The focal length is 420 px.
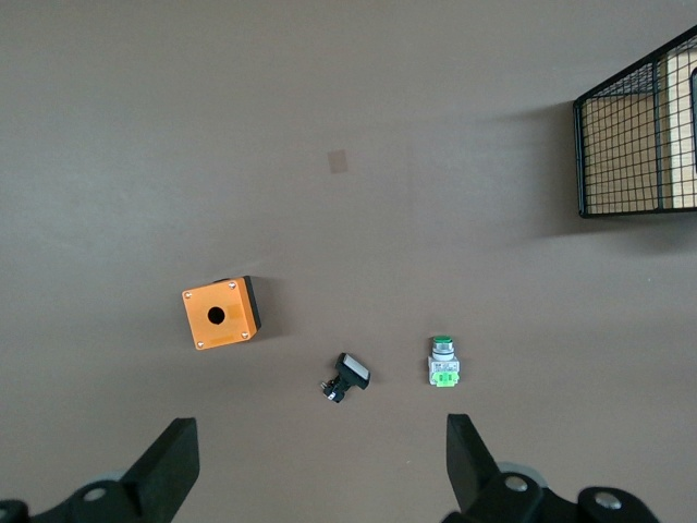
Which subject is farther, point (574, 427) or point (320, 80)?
point (574, 427)

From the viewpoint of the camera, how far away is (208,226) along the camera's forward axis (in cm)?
57.1

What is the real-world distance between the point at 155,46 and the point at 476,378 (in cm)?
62.1

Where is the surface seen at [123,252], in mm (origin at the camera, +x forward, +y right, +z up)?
(575, -313, 19)

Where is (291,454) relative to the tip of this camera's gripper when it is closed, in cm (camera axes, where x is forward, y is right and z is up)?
(43.4, -7.6, -20.6)

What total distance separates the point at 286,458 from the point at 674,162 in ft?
1.931

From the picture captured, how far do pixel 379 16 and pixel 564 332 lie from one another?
0.489 m

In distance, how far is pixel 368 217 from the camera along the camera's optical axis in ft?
1.862

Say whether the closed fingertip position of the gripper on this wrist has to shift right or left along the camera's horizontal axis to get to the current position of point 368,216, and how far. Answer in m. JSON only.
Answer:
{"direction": "right", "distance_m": 0.033}

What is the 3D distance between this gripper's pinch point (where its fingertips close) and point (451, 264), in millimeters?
438

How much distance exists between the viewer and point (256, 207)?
568 millimetres

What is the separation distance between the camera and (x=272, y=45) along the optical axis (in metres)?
0.548

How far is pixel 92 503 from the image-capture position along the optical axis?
0.326 ft

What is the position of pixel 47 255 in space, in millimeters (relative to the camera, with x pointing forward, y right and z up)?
(576, -419, 15)

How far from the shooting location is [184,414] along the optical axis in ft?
1.950

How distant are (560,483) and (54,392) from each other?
730 millimetres

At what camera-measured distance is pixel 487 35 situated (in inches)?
21.42

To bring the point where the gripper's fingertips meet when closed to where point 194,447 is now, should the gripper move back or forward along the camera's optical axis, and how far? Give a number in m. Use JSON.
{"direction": "back", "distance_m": 0.018}

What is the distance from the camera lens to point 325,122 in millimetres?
556

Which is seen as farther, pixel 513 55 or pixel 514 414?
pixel 514 414

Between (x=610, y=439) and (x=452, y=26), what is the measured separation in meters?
0.604

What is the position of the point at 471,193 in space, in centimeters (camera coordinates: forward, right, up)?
(56.3, 15.9, 9.7)

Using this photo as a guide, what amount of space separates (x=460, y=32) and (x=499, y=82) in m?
0.082

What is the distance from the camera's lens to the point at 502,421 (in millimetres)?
590
